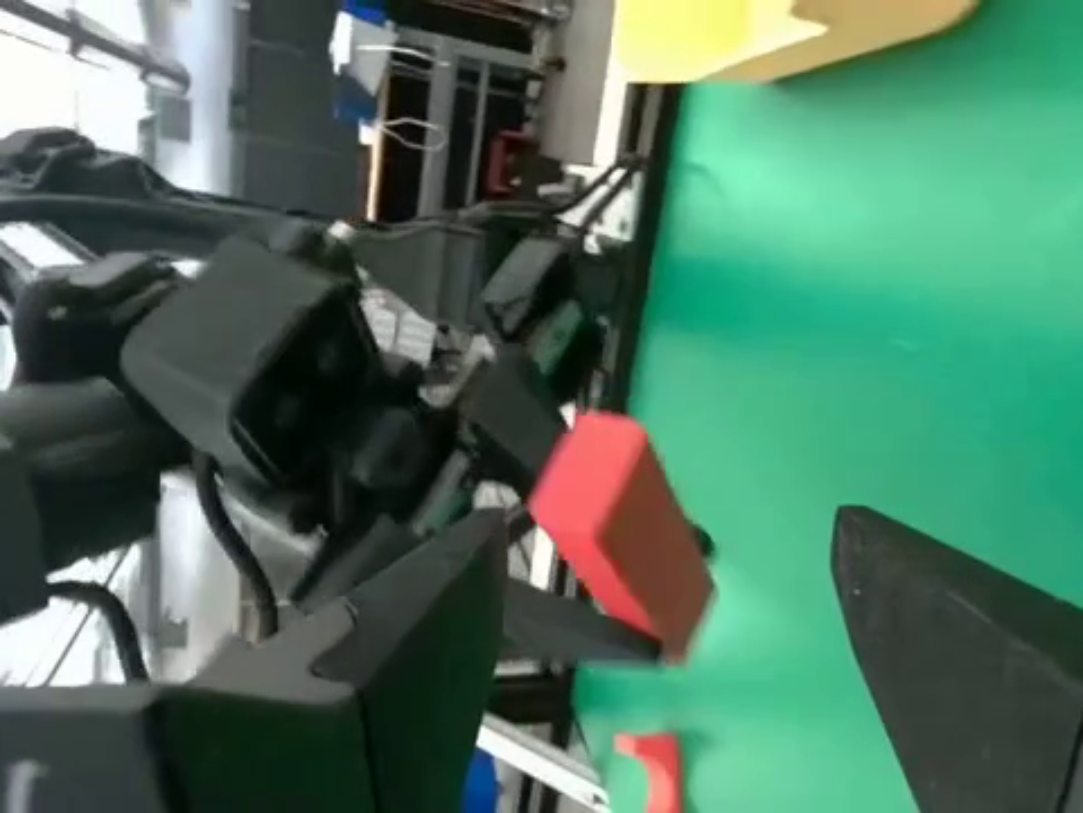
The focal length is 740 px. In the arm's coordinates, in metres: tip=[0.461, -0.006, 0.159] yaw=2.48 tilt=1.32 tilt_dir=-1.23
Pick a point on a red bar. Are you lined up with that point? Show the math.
Red bar: at (628, 538)
Going straight down, the gripper lands: right of the image
Offset right in the image ≈ -0.036 m
Offset up in the image ≈ 0.000 m
Image right, in the arm's axes = (cos(yaw), sin(yaw)) = (cos(2.48), sin(2.48)) = (-0.789, 0.614)
Image up, in the arm's axes = (-sin(yaw), cos(yaw)) = (-0.614, -0.789)
Move = offset right × image right + offset up × image up = -0.036 × (-0.789, 0.614) + 0.000 × (-0.614, -0.789) = (0.028, -0.022) m
New position = tip + move = (0.461, -0.006) + (0.028, -0.022) = (0.489, -0.028) m
Distance to move = √(0.028² + (-0.022)²) = 0.036 m
Lined up (within 0.02 m)? 0.036 ≥ 0.02, so no
